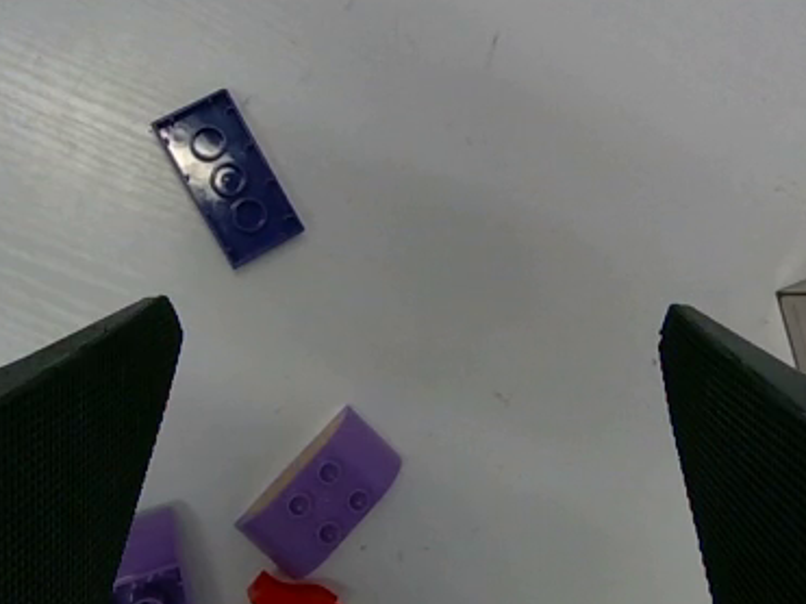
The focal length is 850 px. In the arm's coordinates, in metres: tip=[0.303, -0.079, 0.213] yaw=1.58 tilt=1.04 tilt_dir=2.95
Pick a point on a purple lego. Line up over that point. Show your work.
Purple lego: pixel (344, 472)
Going straight down, the gripper lands at: (274, 320)
Gap right in the image ~ 0.025 m
Gap up in the image ~ -0.056 m
Image right, in the arm's axes = (cos(yaw), sin(yaw)) = (cos(1.58), sin(1.58)) = (-0.009, 1.000)
Image up, in the arm's axes = (-sin(yaw), cos(yaw)) = (-1.000, -0.009)
Move = gap right * image right + gap up * image up = 0.025 * (-0.009, 1.000) + (-0.056) * (-1.000, -0.009) = (0.056, 0.026) m
Goal = tip + move = (0.303, -0.079) + (0.056, 0.026) = (0.359, -0.053) m
Distance to move = sqrt(0.056**2 + 0.026**2) = 0.062 m
Lined up to begin with (within 0.02 m)? 0.062 >= 0.02, so no
